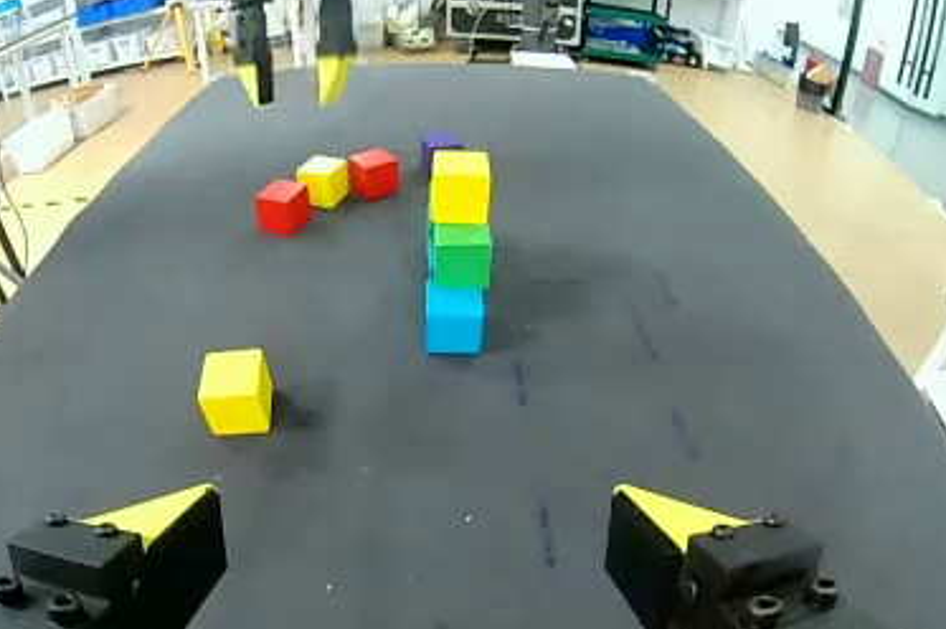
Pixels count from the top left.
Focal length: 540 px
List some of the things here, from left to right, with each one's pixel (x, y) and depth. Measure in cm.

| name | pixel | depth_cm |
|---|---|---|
| white storage bin | [44, 138] | 237.4 |
| white storage bin | [100, 107] | 277.1 |
| yellow cube | [234, 386] | 23.7 |
| red cube | [282, 206] | 37.3 |
| yellow cube | [325, 178] | 40.4 |
| red cube | [374, 173] | 41.8 |
| blue cube | [455, 318] | 28.3 |
| yellow cube | [460, 178] | 27.3 |
| green cube | [460, 254] | 27.9 |

